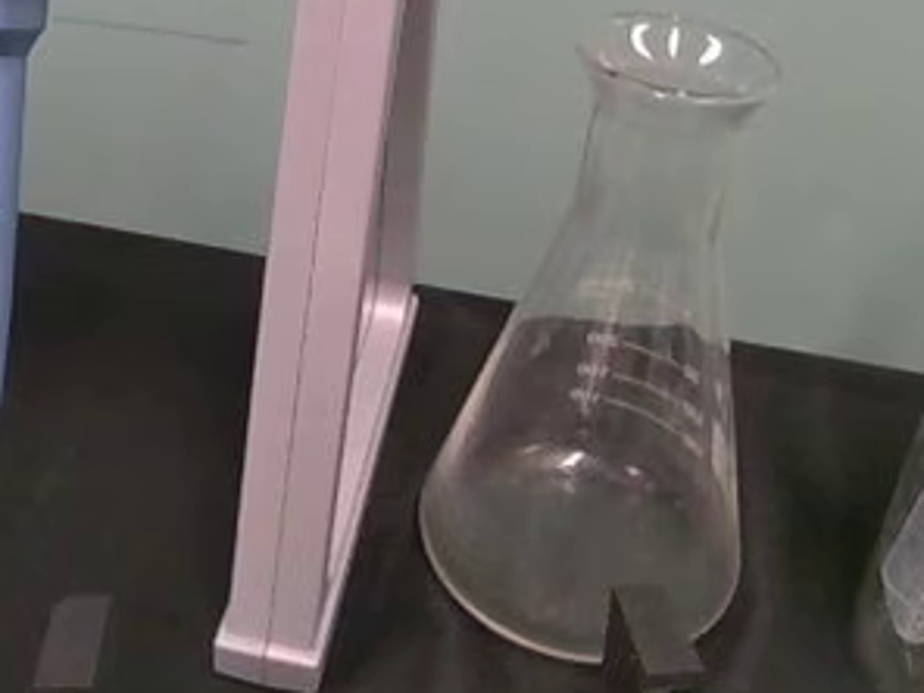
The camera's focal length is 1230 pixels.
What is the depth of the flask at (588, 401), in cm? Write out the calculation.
True span ≈ 15.6 cm
Opposite edges: (570, 660), (615, 22)
Span in pixels = √((615 − 570)² + (660 − 22)²) = 640 px
Distance from the camera = focal length × true span ÷ span in pixels = 1230 × 15.6 ÷ 640 = 30.0 cm
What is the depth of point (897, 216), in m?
0.658
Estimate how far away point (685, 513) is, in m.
0.287
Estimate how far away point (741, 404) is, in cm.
39.8
